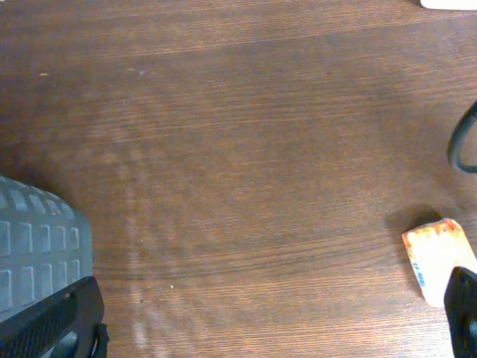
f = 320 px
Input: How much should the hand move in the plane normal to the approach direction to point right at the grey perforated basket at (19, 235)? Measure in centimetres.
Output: left 18.5 and down 7.1
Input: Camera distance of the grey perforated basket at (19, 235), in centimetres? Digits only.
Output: 24.0
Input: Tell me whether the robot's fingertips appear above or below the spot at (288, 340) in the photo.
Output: above
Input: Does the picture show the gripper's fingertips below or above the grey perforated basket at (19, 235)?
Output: below
